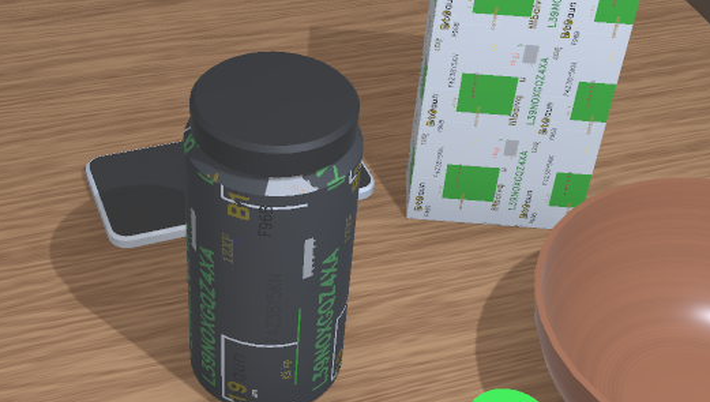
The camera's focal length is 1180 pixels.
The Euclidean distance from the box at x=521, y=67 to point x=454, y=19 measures 0.04 metres.
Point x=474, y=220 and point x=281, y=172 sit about 0.22 metres from each other.
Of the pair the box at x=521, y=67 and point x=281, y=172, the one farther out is the box at x=521, y=67.
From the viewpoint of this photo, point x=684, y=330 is 0.58 metres away.
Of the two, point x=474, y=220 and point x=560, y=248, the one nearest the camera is point x=560, y=248.
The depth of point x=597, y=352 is 0.56 metres.
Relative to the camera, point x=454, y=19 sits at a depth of 0.56 metres.
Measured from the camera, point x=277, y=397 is 0.51 metres away.
